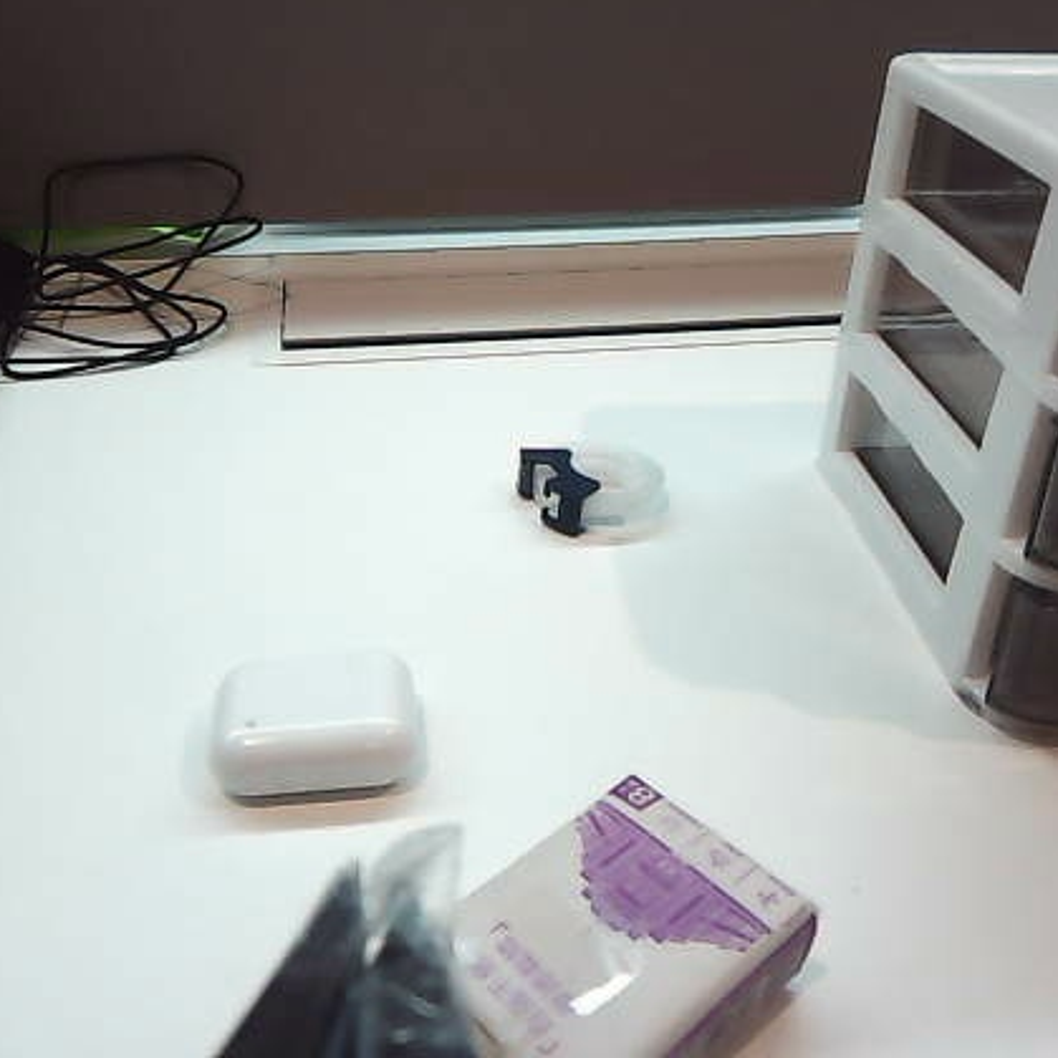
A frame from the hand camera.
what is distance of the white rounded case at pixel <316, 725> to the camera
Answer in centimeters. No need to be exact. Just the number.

30

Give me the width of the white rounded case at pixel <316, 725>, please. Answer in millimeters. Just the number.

38

